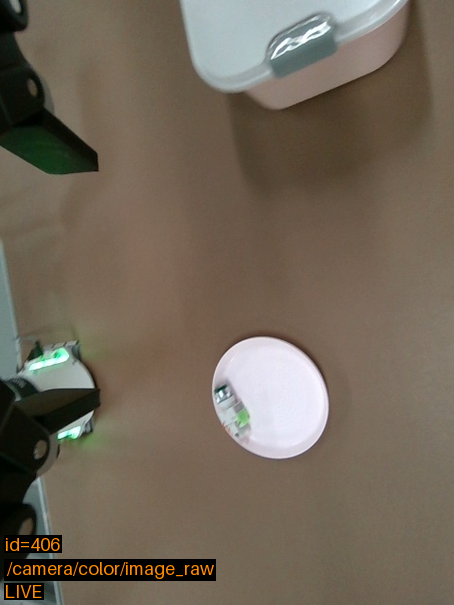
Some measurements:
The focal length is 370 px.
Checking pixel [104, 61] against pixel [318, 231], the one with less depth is pixel [318, 231].
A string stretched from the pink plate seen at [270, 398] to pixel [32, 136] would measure 50.4 centimeters.
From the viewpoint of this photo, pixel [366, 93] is 46.7 centimeters away.
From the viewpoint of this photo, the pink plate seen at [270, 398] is 56.1 centimeters away.
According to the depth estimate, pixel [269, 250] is 54.7 centimeters from the camera.
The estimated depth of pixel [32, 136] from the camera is 11.7 centimeters.
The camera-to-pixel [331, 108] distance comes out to 48.8 centimeters.
